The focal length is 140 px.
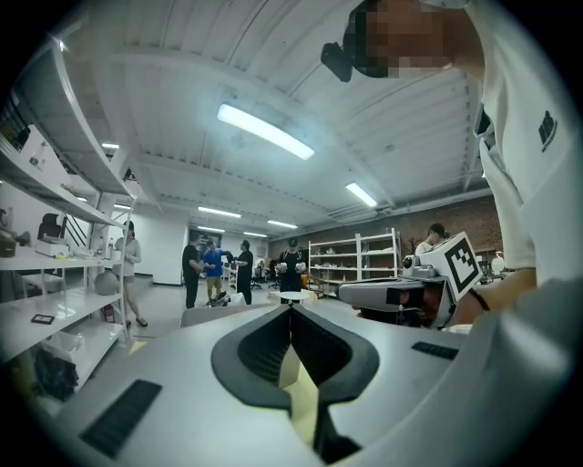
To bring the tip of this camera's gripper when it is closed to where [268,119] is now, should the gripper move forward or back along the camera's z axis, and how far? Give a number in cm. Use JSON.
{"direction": "forward", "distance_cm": 140.7}

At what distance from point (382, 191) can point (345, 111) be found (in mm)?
2077

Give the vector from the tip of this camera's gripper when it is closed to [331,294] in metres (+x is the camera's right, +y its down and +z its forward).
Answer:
(1.366, 1.966, 4.271)

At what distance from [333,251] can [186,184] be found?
203.37 inches

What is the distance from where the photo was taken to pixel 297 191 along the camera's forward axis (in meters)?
3.49

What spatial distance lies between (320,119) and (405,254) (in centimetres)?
379.7

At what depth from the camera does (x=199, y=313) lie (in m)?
0.43

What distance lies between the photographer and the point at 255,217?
5.20 metres

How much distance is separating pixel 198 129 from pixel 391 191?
431.8cm

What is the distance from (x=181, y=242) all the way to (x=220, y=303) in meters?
4.02

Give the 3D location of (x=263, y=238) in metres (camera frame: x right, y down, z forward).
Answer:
(-1.250, 0.174, 6.327)

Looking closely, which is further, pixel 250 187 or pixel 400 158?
pixel 250 187

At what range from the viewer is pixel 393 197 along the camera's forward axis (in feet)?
10.66

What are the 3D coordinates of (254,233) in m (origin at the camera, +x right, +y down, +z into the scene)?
(-1.574, -0.036, 5.915)

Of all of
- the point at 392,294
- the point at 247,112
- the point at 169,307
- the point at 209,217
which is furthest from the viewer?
the point at 209,217

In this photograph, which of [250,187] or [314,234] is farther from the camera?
[314,234]

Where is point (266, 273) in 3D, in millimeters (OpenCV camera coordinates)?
(-1084, 1722, 6011)

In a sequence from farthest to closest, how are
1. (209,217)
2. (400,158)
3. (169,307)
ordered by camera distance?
1. (209,217)
2. (169,307)
3. (400,158)

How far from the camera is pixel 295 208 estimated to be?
4599 millimetres

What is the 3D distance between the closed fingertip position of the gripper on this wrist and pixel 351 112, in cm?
217.6

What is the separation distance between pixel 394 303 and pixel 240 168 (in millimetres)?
3068

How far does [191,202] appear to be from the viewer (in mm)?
3994

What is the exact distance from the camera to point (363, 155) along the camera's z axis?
2.06 metres

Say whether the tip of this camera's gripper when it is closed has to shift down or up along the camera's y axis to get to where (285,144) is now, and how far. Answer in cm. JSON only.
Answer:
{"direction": "up", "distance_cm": 118.2}

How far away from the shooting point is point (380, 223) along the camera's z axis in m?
3.88

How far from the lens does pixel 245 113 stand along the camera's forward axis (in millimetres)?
1110

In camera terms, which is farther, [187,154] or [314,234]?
[314,234]
